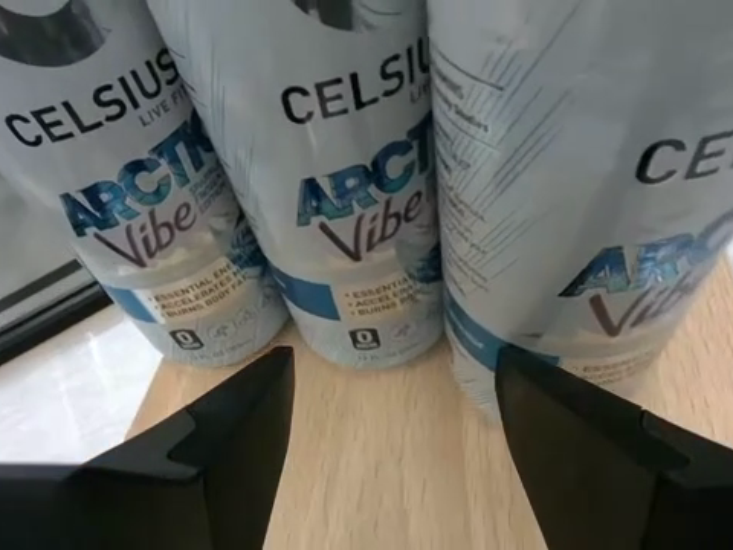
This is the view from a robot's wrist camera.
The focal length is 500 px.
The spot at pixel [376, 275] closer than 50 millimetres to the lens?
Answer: Nope.
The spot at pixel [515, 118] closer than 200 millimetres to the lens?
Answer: Yep.
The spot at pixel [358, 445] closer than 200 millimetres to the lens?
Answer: Yep.
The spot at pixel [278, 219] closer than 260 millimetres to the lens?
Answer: Yep.
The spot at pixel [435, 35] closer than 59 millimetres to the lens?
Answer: Nope.
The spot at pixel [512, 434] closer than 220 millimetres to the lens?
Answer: Yep.
